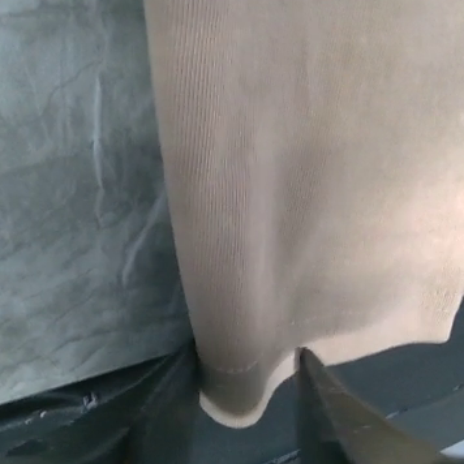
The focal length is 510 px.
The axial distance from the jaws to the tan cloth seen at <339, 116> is 27 mm.
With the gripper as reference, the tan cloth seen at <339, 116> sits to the right.
